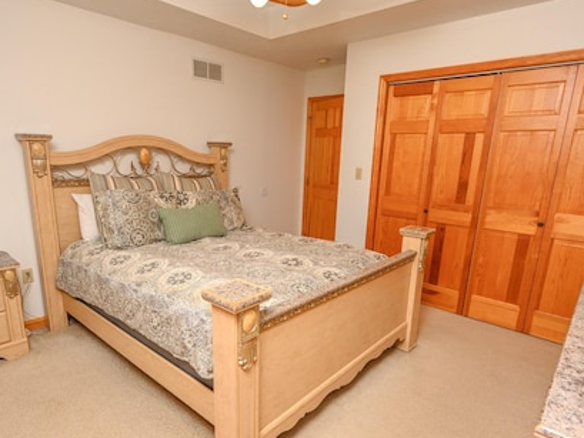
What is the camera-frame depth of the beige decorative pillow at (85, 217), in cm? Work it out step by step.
Edges: (81, 193), (92, 240)
Real span parallel to the image plane ≈ 36.3 cm
Span in the image = √((92 − 81)² + (240 − 193)²) = 48 px
Focal length ≈ 370 px
Distance = focal length × real span ÷ span in the image = 370 × 36.3 ÷ 48 = 279.8 cm
